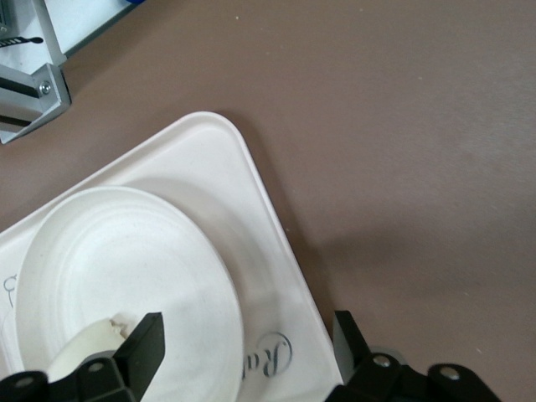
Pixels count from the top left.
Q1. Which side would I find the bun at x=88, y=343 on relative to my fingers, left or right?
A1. Left

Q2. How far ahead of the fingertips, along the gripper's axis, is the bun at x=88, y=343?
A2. 6.7 cm

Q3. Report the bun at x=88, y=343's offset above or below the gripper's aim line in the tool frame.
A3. 5.2 cm down

